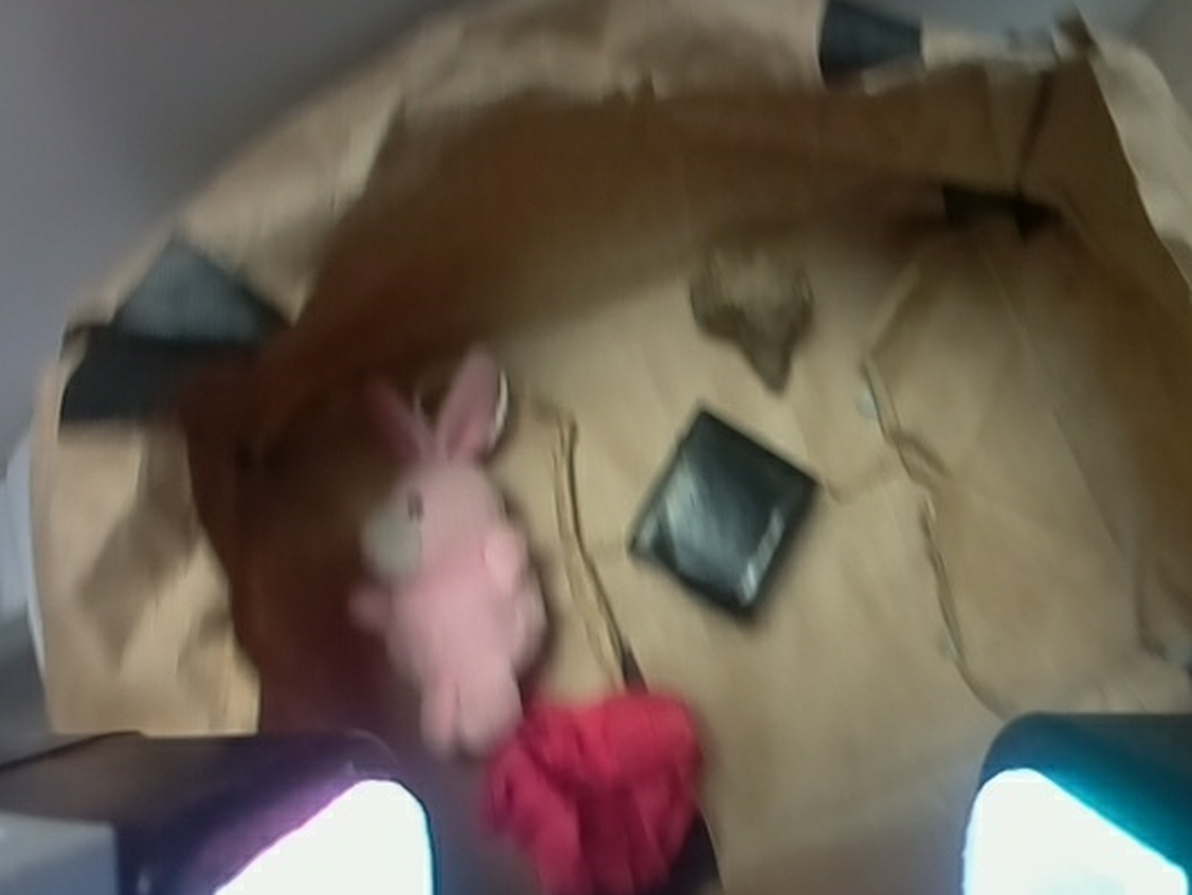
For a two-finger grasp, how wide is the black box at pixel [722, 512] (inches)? 1.6 in.
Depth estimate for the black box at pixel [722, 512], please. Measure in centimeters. 21.0 cm.
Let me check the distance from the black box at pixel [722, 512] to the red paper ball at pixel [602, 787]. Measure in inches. 3.1 in.
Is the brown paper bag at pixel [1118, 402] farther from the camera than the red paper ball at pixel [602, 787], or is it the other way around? The brown paper bag.
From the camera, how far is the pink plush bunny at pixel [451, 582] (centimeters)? 19.4 cm.
